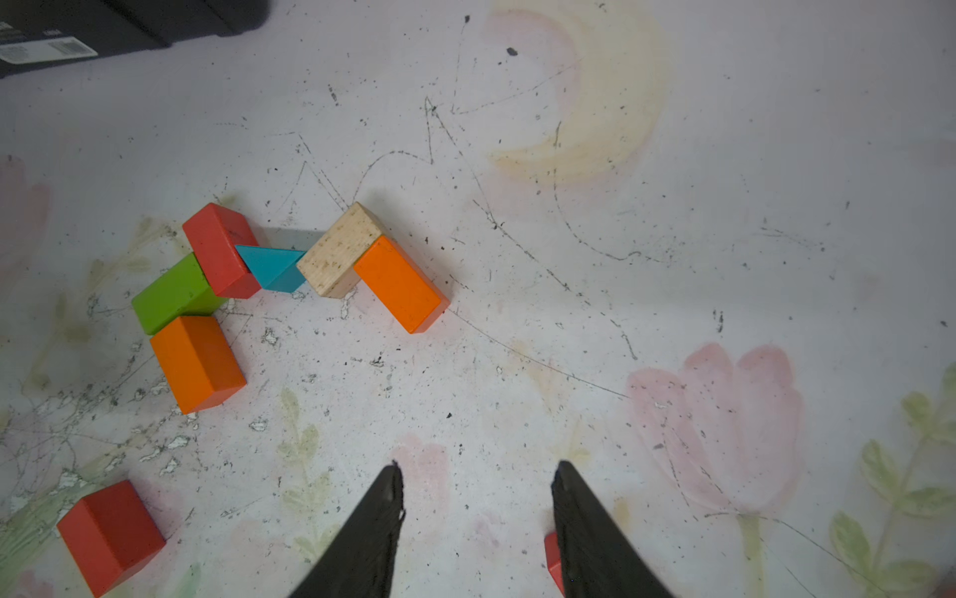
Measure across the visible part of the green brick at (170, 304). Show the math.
Real size ≈ 6.0 cm
Opposite edges: (142, 325), (206, 279)
Size in pixels = √((206 − 142)² + (325 − 279)²) = 79 px
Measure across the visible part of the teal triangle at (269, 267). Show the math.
Real size ≈ 2.7 cm
Opposite edges: (267, 289), (271, 248)
Size in pixels = √((271 − 267)² + (289 − 248)²) = 41 px
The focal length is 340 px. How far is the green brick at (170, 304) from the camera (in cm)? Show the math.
Distance from the camera = focal length × real size / size in pixels = 340 × 6.0 / 79 = 25.8 cm
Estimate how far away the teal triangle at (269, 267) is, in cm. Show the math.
Distance from the camera = focal length × real size / size in pixels = 340 × 2.7 / 41 = 22.4 cm
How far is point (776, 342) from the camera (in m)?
0.214
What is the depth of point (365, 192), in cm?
26.1
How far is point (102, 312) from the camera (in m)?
0.287
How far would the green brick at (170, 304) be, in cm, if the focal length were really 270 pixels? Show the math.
Distance from the camera = focal length × real size / size in pixels = 270 × 6.0 / 79 = 20.5 cm
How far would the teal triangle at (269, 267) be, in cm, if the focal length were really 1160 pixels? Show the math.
Distance from the camera = focal length × real size / size in pixels = 1160 × 2.7 / 41 = 76.4 cm
